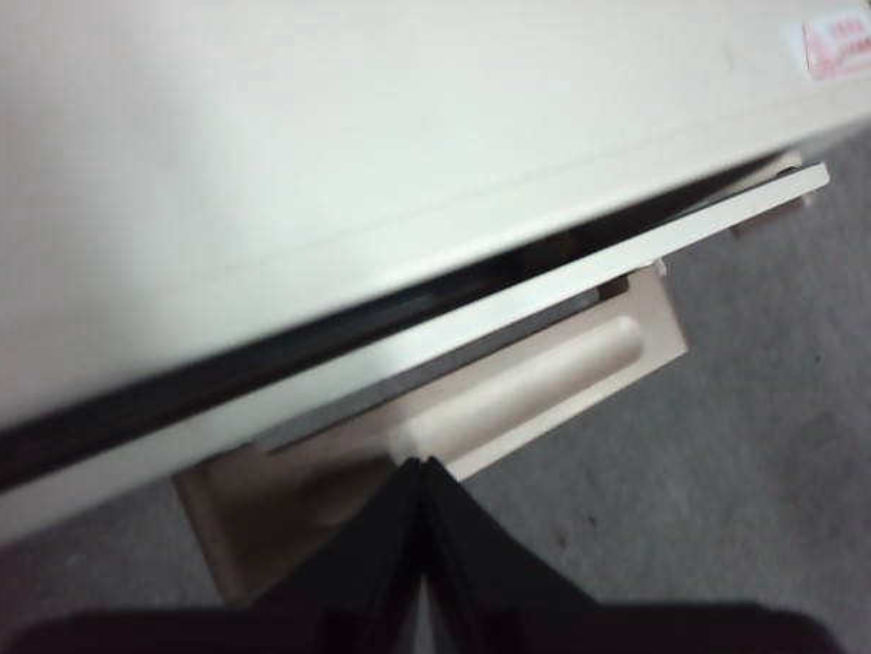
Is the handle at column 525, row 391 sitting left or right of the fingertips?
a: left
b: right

b

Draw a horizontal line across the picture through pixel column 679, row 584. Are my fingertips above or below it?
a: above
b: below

a

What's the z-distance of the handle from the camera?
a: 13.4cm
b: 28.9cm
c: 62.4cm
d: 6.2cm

a

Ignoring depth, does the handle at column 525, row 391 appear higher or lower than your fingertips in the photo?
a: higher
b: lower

a

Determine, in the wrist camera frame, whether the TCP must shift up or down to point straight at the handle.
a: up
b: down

a

